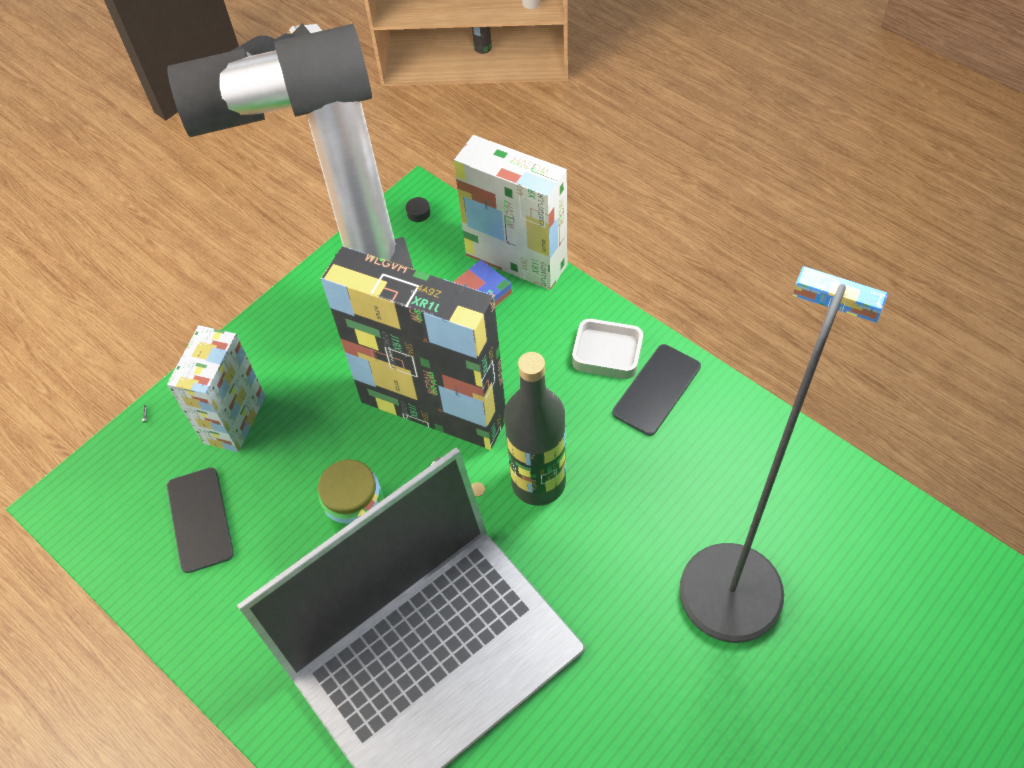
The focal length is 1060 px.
1. What width must the gripper clear to close on the phone at pixel (199, 520) in centimetres?
For the phone at pixel (199, 520), the width is 7 centimeters.
2. What is the direct line distance between the phone at pixel (199, 520) and the box at pixel (217, 388) in centimetres?
A straight line from the phone at pixel (199, 520) to the box at pixel (217, 388) would be 19 centimeters long.
3. Tell me how far into the scene the laptop at pixel (412, 627) sits, measured from the camera. Report lengths in centimetres.
The camera depth at the laptop at pixel (412, 627) is 136 centimeters.
4. the depth at the box at pixel (217, 388) in centimetres?
From where the picture was taken, the box at pixel (217, 388) is about 142 centimeters away.
5. The jar at pixel (347, 492) to the laptop at pixel (412, 627), how far in centimetres?
The jar at pixel (347, 492) and the laptop at pixel (412, 627) are 19 centimeters apart.
